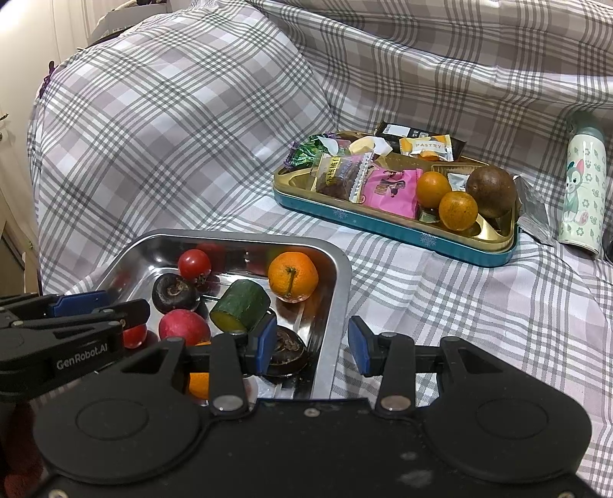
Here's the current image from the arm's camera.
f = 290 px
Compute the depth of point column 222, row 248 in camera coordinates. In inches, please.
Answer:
10.7
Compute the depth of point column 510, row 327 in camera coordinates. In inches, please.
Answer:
7.7
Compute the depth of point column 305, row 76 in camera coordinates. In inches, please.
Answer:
16.6
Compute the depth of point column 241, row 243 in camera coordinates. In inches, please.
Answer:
10.4
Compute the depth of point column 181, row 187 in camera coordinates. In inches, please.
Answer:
13.5
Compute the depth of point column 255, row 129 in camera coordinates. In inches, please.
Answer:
15.4
